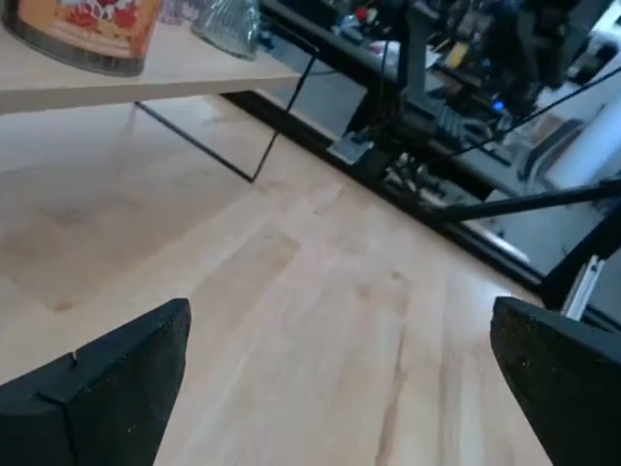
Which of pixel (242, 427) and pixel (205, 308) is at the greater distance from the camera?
pixel (205, 308)
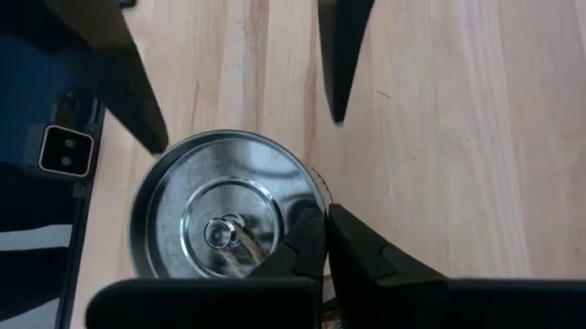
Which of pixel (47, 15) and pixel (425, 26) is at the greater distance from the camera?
pixel (425, 26)
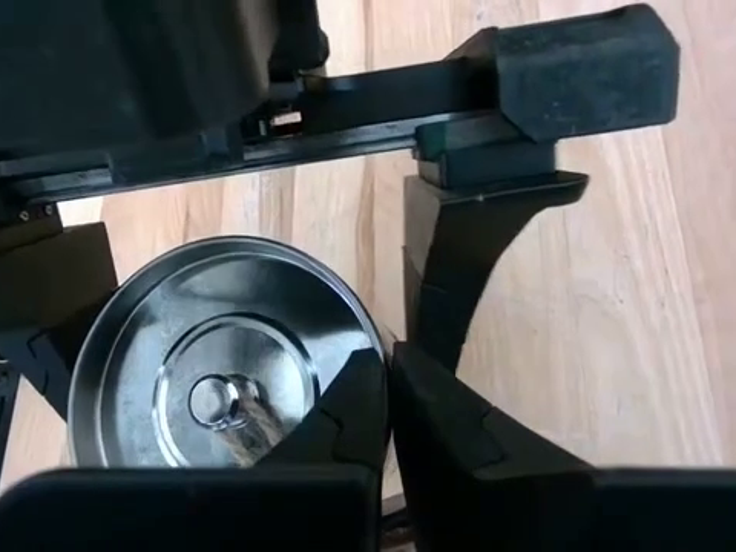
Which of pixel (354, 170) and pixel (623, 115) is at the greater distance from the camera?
pixel (354, 170)
